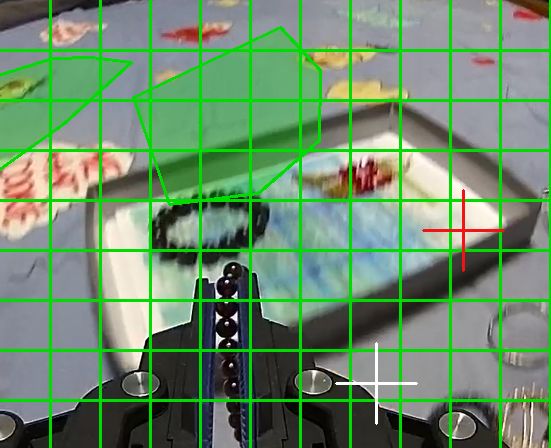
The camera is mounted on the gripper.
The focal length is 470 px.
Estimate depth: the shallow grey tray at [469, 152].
360 millimetres from the camera.
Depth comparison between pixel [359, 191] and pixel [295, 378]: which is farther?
Pixel [359, 191] is further.
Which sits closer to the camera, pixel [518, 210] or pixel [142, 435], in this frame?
I'd say pixel [142, 435].
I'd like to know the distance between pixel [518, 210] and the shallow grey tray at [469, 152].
My estimate is 67 millimetres.
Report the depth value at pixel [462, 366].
Somewhere near 240 millimetres.
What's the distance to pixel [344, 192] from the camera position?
Its depth is about 378 millimetres.
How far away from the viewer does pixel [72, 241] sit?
Depth: 337 millimetres.
